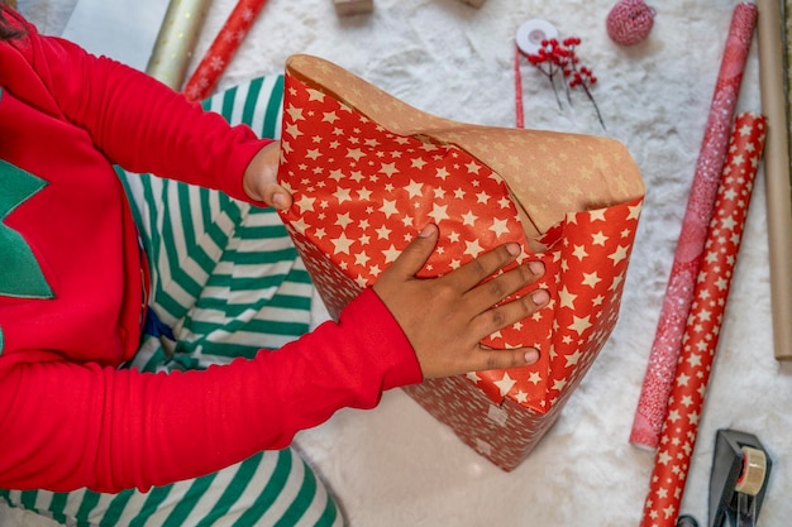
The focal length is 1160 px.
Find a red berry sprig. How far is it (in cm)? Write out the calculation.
Pixel: (566, 67)
Endpoints: (542, 41), (604, 128)
Apparent span = √((604 - 542)² + (128 - 41)²) = 107 px
True span ≈ 13.0 cm
Depth = focal length × true span / apparent span = 1160 × 13.0 / 107 = 140.9 cm
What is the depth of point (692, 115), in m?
1.39
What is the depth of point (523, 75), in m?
1.43
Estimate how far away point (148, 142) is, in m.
1.11
